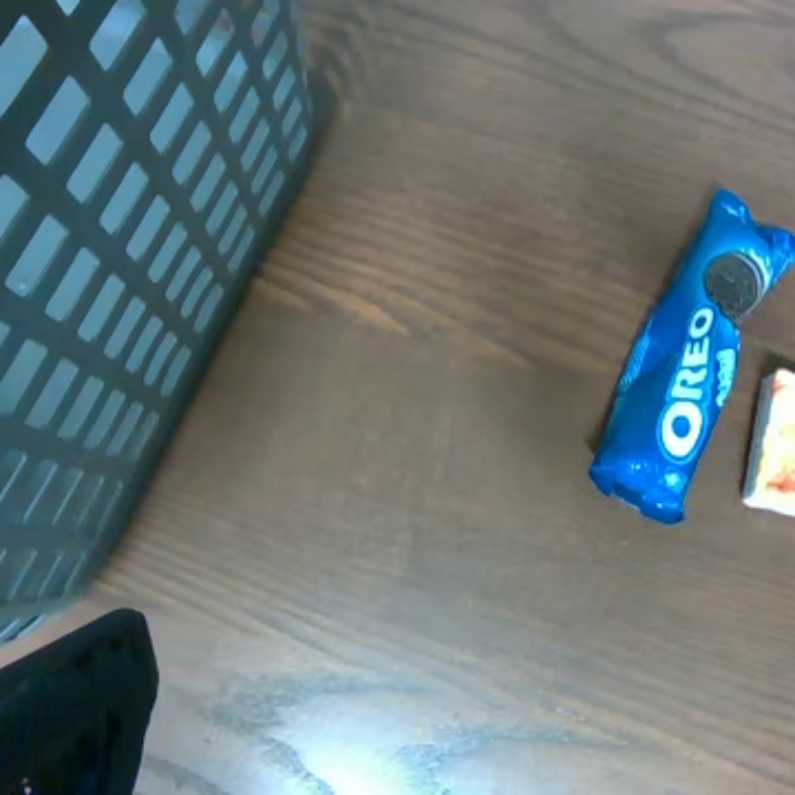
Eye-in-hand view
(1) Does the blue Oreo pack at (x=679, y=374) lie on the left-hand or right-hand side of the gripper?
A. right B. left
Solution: A
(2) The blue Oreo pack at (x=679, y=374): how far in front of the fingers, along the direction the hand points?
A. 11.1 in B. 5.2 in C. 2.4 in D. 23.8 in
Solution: A
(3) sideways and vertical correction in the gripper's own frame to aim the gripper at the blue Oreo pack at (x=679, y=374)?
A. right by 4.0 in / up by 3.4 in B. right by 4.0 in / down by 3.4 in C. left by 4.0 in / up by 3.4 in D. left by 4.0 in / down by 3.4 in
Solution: B
